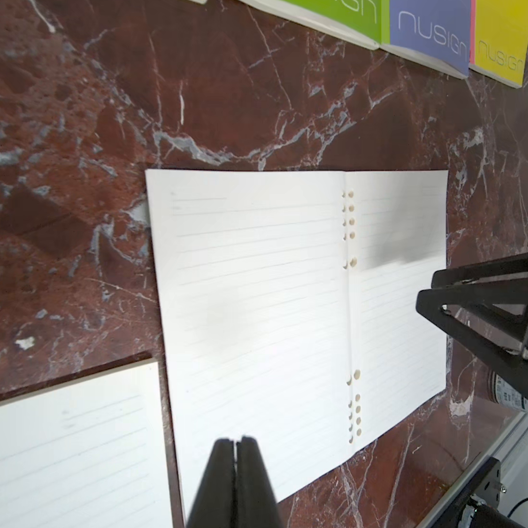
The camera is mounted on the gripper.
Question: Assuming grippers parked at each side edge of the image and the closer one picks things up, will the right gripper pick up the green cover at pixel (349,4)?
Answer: yes

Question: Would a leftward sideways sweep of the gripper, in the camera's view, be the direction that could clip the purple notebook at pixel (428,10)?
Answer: no

